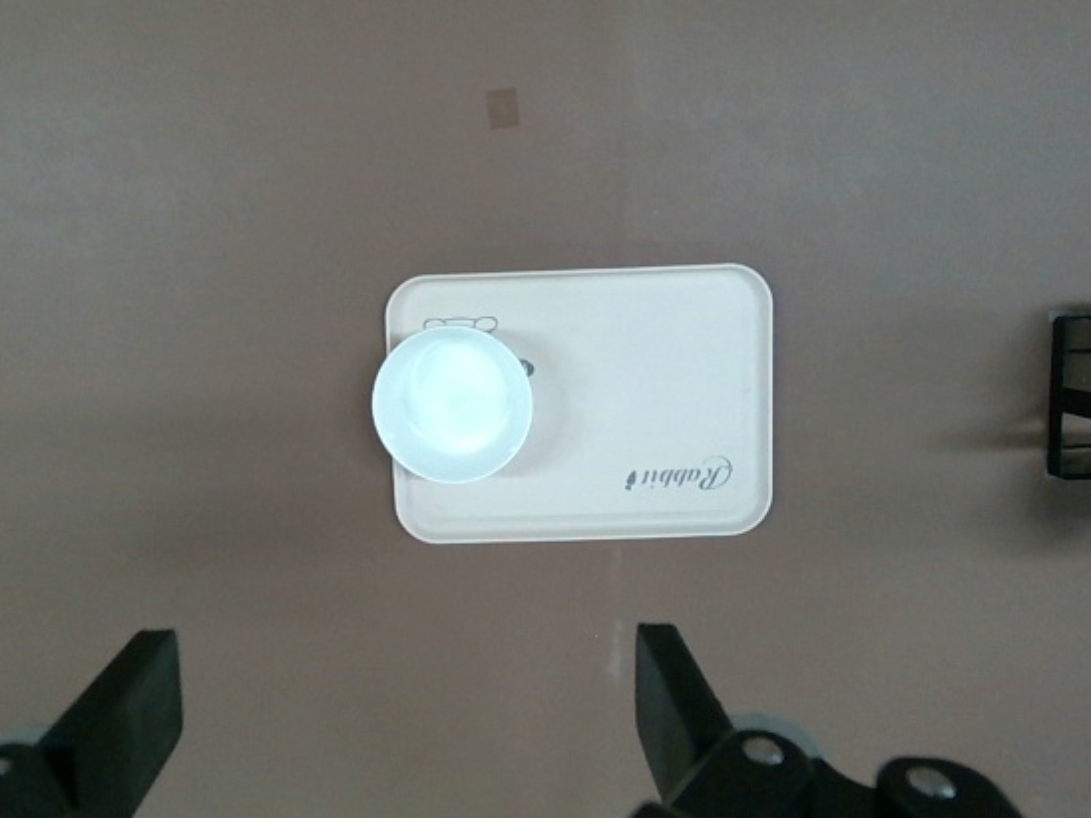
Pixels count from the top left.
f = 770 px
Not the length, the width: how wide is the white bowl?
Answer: 12.0 cm
